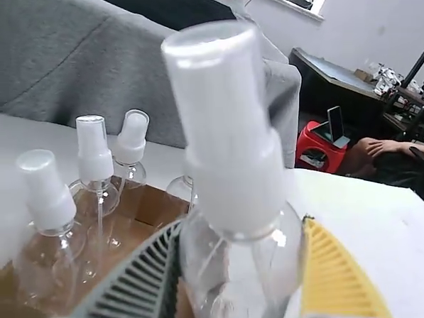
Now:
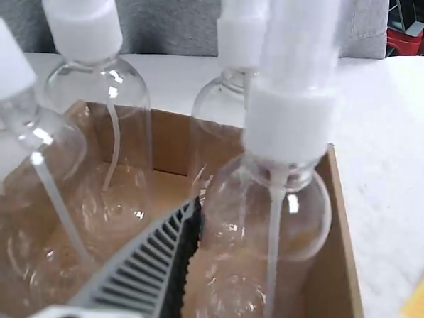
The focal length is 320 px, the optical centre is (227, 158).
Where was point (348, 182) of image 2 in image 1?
hidden
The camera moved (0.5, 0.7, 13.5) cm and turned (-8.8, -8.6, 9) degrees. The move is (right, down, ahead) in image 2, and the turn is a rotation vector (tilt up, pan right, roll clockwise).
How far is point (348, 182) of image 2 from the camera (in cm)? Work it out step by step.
Match in image 1: hidden, so can't triangulate
Depth by eye ≈ 25.9 cm
